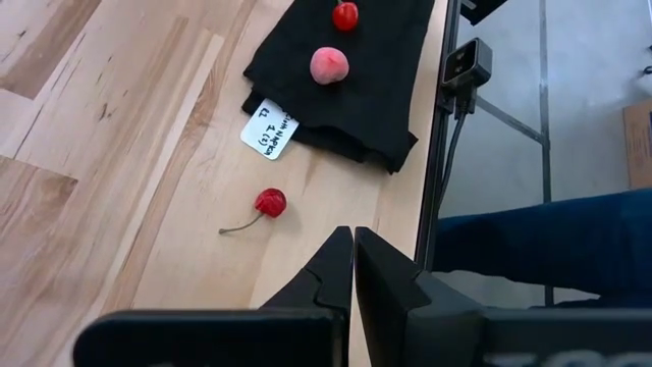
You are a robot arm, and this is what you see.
Input: Suppose the pink peach seen at [329, 62] stays put and the stem seen at [231, 229] gets nudged away from it. Seen from the camera, does the stem seen at [231, 229] slide right or left?
Output: left
Input: Drawing a vertical line through the stem seen at [231, 229], how many of the pink peach seen at [329, 62] and the stem seen at [231, 229] lie strictly to its left in the picture: none or one?
Output: none
